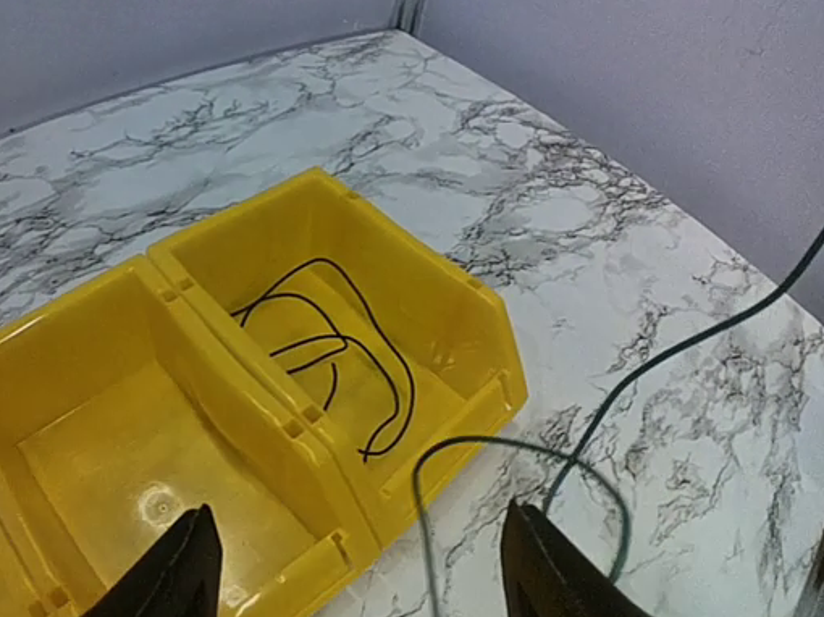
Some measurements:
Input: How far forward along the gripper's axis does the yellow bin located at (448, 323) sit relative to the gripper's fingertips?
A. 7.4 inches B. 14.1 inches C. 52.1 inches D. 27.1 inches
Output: A
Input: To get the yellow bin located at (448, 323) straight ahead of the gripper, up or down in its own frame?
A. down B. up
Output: A
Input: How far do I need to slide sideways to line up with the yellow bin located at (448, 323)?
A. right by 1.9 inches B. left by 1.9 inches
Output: A
